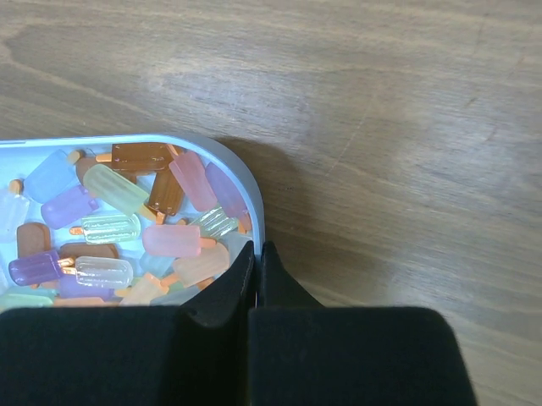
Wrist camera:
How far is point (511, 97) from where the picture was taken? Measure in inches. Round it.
5 inches

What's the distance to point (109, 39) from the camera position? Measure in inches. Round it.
7 inches

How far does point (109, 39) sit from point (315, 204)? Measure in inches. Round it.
6 inches

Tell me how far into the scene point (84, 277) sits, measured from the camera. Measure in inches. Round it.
7 inches

